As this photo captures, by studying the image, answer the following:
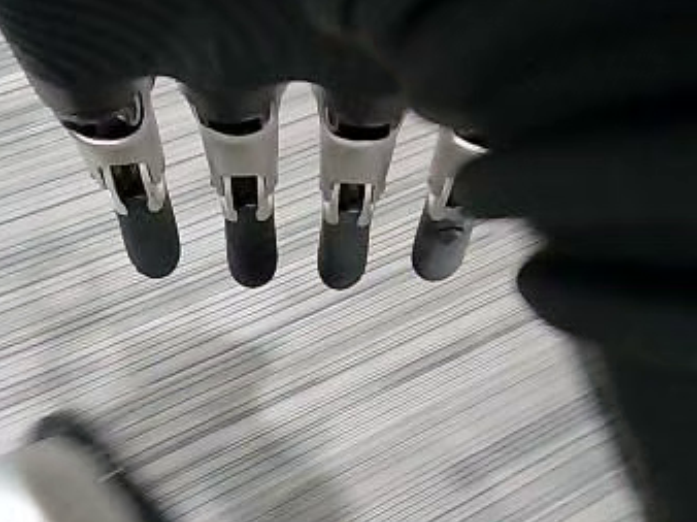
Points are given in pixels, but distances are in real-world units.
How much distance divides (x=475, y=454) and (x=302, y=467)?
0.569 ft

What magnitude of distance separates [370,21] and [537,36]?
0.01 meters

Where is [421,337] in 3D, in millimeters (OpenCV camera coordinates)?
(71, 75, 606)

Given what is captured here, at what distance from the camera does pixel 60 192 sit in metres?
0.54

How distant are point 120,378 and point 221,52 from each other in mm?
477

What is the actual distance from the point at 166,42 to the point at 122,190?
0.07 m

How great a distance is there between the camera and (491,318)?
2.087 ft

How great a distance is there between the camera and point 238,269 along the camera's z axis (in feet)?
0.62

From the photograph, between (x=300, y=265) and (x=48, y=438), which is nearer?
(x=48, y=438)

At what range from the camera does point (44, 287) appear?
0.51 m

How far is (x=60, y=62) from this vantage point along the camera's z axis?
8.3cm

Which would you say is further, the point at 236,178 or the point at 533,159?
the point at 236,178

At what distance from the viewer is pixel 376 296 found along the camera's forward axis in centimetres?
60.2

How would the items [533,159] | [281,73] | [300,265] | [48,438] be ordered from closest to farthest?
[533,159] → [281,73] → [48,438] → [300,265]

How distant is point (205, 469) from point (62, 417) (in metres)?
0.13

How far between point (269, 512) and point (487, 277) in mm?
319

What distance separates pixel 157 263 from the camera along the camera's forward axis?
16.9 centimetres

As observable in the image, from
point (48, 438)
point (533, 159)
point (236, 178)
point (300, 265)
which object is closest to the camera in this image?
point (533, 159)

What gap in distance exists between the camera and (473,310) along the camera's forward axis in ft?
2.07

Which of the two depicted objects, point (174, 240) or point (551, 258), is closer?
point (551, 258)

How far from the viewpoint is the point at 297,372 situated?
1.819ft

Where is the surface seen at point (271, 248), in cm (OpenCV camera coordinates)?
(-2.3, -0.3, 18.2)

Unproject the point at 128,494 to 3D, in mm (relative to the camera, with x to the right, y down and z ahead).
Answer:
(-182, 191, 477)
